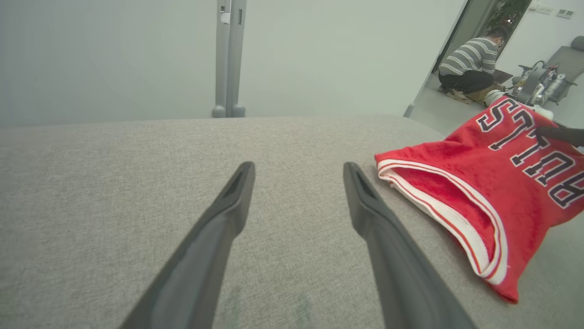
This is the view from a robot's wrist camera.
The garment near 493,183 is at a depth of 25.6 centimeters.
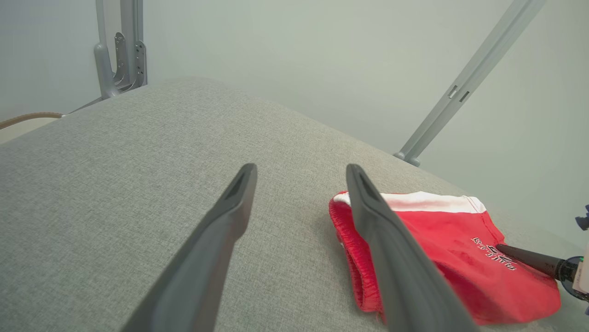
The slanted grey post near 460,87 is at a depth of 61.6 centimeters.
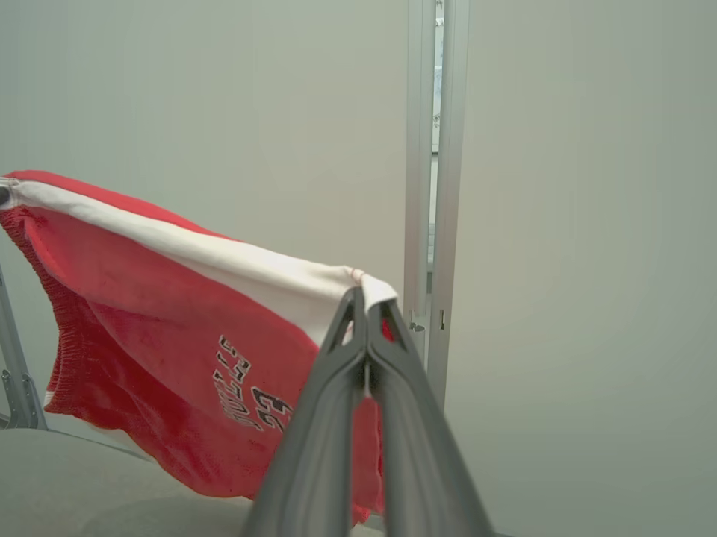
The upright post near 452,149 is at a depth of 50.8 centimeters.
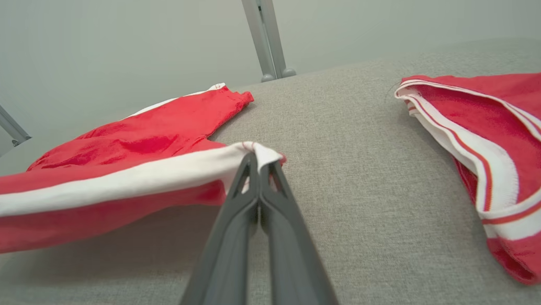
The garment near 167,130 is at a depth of 29.1 centimeters.
